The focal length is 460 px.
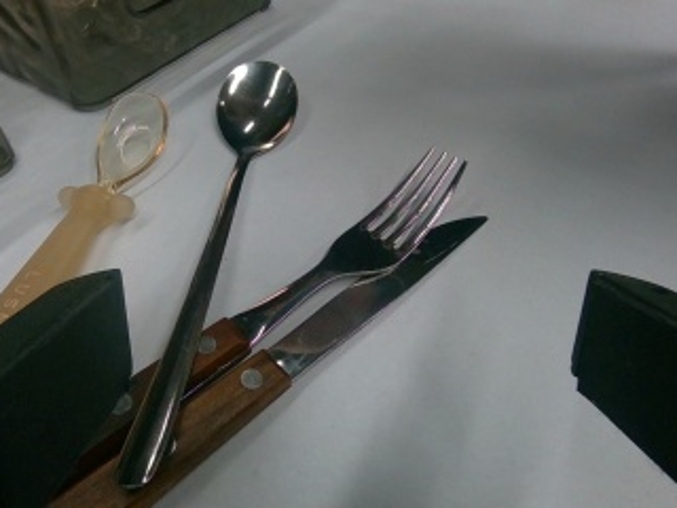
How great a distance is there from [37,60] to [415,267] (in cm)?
18.4

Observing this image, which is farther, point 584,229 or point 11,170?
point 584,229

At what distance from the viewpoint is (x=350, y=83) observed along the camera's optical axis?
0.799ft

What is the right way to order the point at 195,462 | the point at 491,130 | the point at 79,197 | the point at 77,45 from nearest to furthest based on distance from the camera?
the point at 195,462
the point at 79,197
the point at 77,45
the point at 491,130

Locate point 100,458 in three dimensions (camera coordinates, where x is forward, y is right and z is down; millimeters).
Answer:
(107, -57, 49)

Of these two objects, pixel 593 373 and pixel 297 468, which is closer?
pixel 593 373

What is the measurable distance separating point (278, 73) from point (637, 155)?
18.0 cm

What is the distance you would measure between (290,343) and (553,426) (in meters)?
0.082

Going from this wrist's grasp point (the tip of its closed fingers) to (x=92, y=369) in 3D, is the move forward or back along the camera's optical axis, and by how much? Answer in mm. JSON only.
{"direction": "back", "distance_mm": 42}

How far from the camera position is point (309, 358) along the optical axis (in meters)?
0.137

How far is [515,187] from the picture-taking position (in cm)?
20.8

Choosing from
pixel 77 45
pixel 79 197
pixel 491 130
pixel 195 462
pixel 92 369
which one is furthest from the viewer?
pixel 491 130

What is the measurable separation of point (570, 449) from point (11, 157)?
0.728ft

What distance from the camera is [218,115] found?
203 millimetres

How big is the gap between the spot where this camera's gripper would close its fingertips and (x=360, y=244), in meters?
0.057

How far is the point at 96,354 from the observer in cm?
7.2

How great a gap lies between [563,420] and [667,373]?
3.24 inches

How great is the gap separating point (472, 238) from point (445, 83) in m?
0.114

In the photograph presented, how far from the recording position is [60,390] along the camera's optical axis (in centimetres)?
6.4

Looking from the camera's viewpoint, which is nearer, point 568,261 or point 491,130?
point 568,261

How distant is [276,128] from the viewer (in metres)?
0.200

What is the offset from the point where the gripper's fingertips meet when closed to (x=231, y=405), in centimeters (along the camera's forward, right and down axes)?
(0.6, -3.0, 3.3)

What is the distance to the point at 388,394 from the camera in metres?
0.139

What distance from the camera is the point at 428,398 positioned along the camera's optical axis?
14.0cm

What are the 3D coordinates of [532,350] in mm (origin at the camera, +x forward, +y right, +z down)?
(156, 64, 32)

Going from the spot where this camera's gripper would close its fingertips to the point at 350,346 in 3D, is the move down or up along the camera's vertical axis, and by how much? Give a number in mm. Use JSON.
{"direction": "down", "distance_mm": 22}

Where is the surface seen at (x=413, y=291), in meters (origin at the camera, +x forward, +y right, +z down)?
(0.164, 0.026, 0.013)
